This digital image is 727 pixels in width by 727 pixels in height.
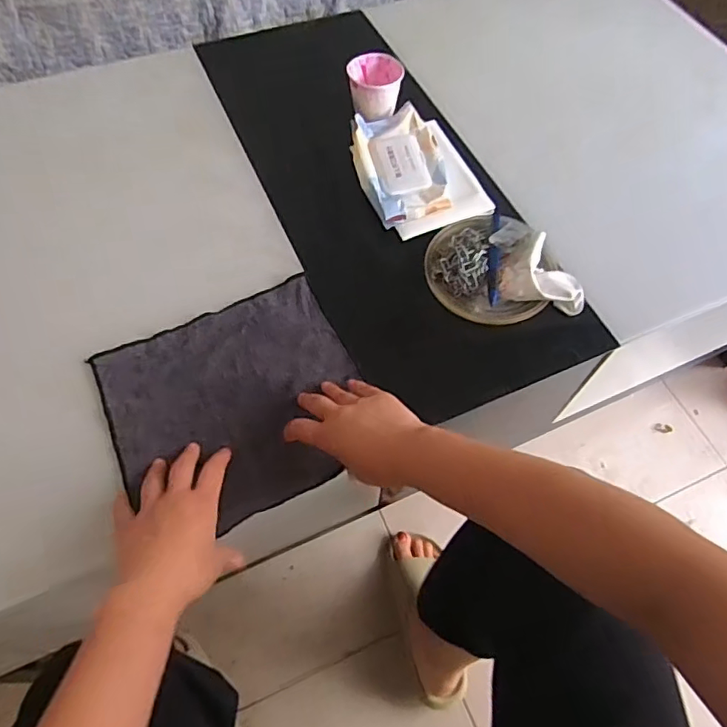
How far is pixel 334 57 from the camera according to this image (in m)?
0.762

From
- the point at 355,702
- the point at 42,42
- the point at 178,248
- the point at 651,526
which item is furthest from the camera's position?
the point at 42,42

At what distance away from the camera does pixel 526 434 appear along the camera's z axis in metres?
0.795

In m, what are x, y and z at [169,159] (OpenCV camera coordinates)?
(-0.239, -0.251, 0.679)

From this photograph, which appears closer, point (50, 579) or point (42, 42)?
point (50, 579)

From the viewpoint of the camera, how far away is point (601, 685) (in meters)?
0.431

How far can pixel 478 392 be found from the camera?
1.782 ft

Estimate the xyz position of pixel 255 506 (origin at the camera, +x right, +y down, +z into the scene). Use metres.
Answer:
(-0.096, 0.126, 0.484)

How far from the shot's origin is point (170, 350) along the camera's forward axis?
0.577 m

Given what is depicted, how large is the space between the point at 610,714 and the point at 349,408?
316 millimetres

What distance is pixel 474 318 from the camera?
0.589 metres

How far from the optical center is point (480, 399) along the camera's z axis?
0.542 metres

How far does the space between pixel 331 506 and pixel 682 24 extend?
3.339 ft

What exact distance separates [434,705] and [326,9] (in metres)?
1.301

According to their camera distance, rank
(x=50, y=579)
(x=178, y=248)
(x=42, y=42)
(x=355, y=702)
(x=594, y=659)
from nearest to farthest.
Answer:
(x=594, y=659) → (x=50, y=579) → (x=178, y=248) → (x=355, y=702) → (x=42, y=42)

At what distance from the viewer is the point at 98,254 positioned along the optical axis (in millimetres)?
646

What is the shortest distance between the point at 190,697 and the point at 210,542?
15.4 cm

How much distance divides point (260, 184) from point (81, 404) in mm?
341

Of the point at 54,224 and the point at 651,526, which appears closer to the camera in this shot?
the point at 651,526

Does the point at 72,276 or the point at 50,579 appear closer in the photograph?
the point at 50,579

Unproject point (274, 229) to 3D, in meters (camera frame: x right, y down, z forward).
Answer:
(-0.106, -0.160, 0.654)

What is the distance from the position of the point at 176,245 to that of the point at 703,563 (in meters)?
0.580

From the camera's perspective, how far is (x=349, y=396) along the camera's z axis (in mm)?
495
